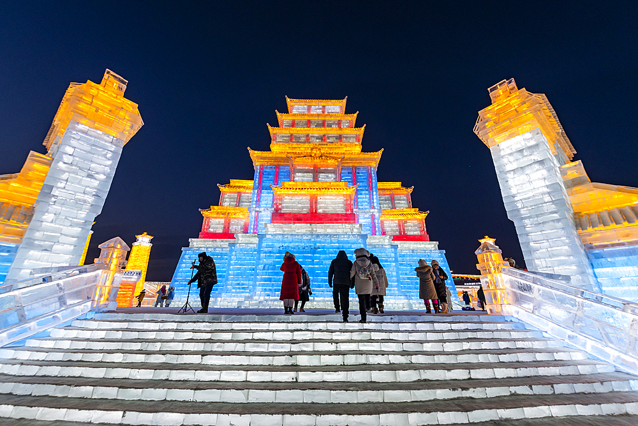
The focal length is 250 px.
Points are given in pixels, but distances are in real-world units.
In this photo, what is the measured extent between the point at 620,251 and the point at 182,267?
68.3ft

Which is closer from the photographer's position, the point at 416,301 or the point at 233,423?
the point at 233,423

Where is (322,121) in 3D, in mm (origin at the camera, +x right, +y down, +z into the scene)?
(354, -9196, 25312)

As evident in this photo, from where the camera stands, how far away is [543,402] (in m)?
3.38

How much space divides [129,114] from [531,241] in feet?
52.7

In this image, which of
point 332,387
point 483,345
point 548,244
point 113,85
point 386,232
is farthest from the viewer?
point 386,232

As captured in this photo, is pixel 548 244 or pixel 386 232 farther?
pixel 386 232

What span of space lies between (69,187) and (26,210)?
4.24 feet

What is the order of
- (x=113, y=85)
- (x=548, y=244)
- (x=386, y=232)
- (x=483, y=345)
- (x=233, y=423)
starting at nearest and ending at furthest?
(x=233, y=423)
(x=483, y=345)
(x=548, y=244)
(x=113, y=85)
(x=386, y=232)

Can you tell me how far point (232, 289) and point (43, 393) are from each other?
11.5 metres

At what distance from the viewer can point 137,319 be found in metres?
5.88

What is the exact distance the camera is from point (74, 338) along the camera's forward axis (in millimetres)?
4965

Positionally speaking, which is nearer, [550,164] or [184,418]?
[184,418]

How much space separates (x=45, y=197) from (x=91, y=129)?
9.55 feet

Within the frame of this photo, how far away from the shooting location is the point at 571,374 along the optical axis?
4406 millimetres

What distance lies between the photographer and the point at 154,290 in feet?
108

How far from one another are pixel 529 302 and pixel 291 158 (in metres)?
18.2

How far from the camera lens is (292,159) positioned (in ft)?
70.1

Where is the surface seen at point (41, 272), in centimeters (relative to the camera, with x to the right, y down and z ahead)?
(-736, 157, 666)

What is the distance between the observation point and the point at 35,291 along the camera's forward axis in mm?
5180

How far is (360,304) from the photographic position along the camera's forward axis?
596 centimetres

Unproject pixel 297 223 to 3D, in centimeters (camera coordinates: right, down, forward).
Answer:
(-136, 69, 1595)

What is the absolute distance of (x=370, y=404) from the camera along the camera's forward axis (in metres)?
3.16
